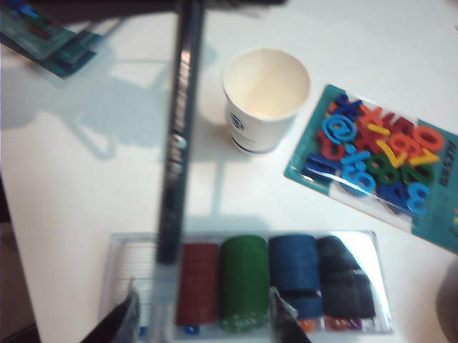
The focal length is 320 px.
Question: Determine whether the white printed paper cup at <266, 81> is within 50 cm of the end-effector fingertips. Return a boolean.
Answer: true

